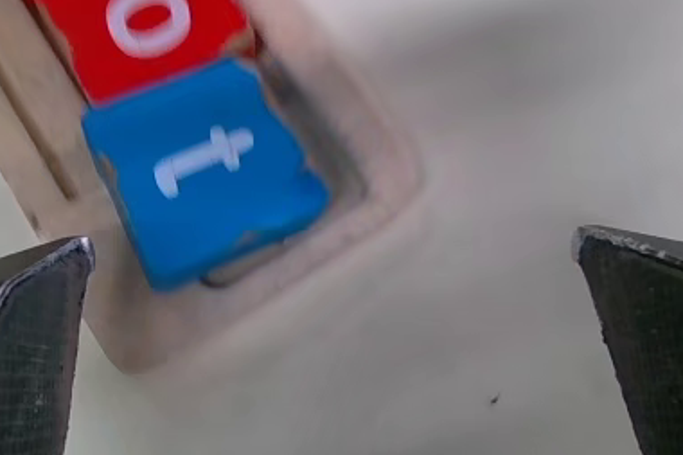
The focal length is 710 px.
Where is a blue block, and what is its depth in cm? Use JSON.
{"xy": [207, 175], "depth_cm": 11.1}
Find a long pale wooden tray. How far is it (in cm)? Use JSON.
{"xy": [20, 98], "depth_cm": 12.9}
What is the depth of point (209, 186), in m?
0.111
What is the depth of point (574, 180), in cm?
12.7
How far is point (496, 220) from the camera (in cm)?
12.5
